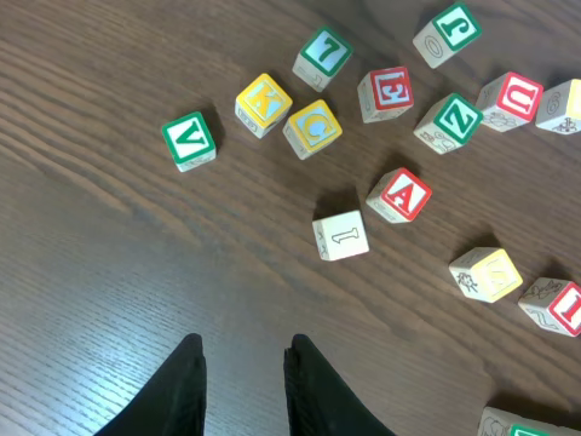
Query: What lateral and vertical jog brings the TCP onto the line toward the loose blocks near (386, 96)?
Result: About 10.5 centimeters right and 2.7 centimeters up.
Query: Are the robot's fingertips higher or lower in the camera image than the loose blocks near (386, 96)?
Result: In the camera image, the robot's fingertips appear lower than the loose blocks near (386, 96).
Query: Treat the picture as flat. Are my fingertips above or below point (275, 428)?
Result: In the picture, the fingertips are above point (275, 428).
